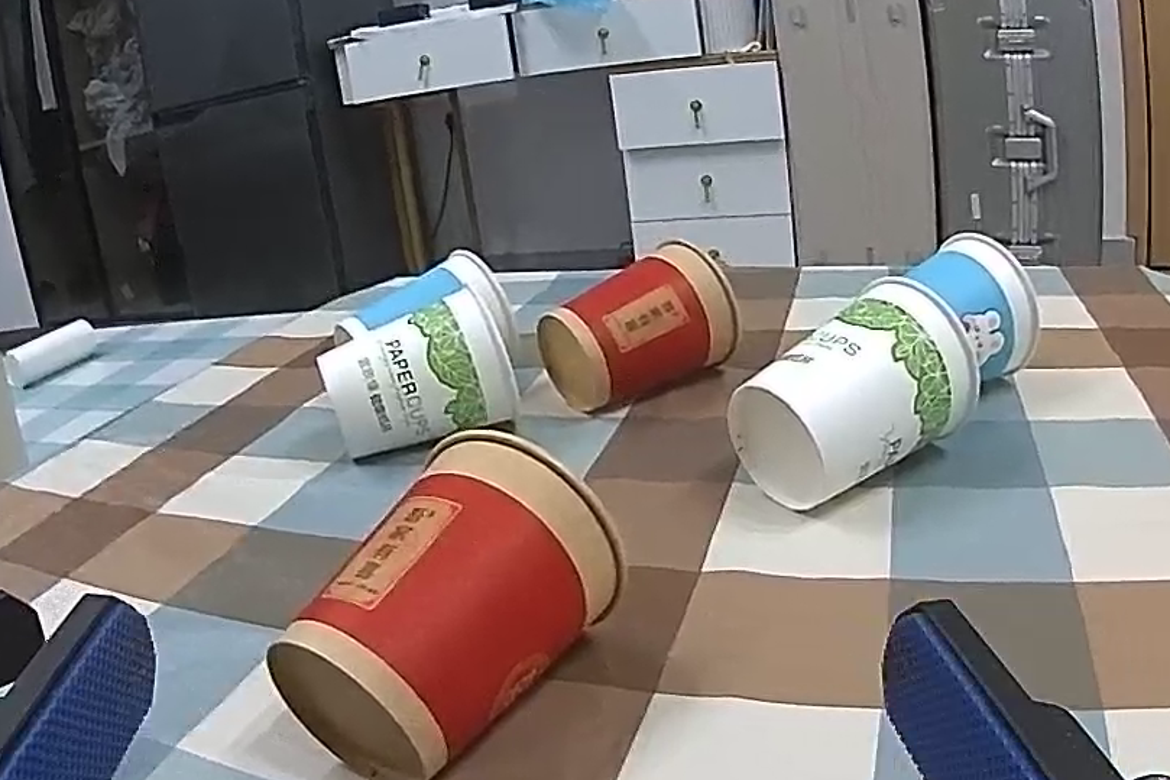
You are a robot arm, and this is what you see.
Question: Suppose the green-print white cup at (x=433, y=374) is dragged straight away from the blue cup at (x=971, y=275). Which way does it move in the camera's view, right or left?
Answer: left

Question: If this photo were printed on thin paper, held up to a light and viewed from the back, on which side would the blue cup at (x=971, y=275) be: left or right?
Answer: left

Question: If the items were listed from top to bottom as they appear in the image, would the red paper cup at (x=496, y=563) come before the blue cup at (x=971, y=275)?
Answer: no

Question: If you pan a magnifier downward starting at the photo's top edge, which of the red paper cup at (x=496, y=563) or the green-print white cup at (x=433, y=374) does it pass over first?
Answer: the green-print white cup

